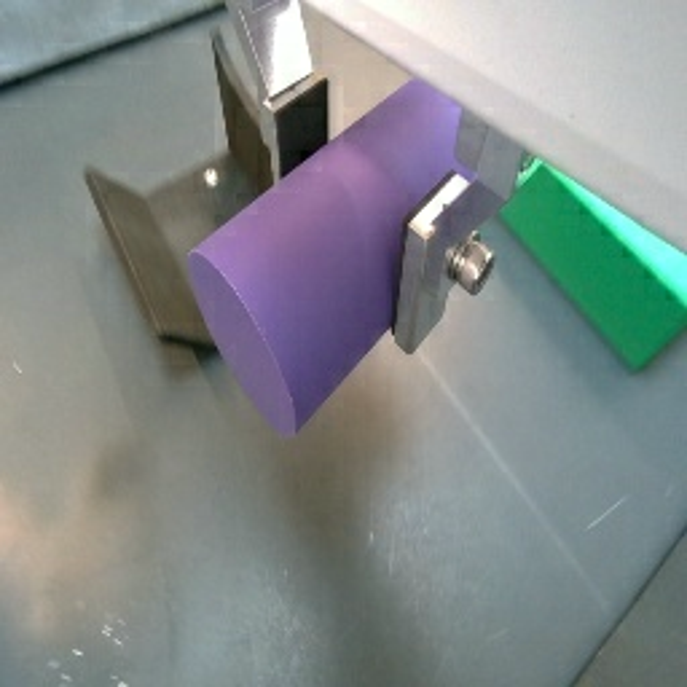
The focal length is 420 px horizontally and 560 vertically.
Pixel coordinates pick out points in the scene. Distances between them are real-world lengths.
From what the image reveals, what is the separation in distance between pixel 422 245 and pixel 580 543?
6.69 inches

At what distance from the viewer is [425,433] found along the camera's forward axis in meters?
0.233

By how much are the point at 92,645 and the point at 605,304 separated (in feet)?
1.006

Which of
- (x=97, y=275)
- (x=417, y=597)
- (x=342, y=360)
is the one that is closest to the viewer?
(x=342, y=360)

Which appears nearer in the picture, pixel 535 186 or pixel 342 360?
pixel 342 360

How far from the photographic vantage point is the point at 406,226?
113mm

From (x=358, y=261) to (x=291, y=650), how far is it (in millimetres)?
140

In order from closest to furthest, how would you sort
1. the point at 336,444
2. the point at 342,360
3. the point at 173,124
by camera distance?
the point at 342,360
the point at 336,444
the point at 173,124

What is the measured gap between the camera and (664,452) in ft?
0.759

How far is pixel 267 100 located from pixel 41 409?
19.2cm

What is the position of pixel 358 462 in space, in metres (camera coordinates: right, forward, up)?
(0.012, 0.225, -0.048)

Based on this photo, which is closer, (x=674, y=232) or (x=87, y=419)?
(x=674, y=232)

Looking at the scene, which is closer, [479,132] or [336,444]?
[479,132]

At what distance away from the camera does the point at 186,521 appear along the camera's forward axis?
210 millimetres

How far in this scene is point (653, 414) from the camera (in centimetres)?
24.1

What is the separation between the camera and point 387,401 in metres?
0.241

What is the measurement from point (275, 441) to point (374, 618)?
0.084 meters

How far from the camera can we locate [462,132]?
0.108 m

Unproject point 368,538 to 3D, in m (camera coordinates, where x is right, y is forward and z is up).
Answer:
(0.017, 0.208, -0.073)

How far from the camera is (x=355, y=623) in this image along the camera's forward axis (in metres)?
0.192

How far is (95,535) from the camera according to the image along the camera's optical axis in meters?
0.205

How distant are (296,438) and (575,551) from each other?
14.8 cm

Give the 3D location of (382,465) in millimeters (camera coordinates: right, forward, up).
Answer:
(25, 225, -49)
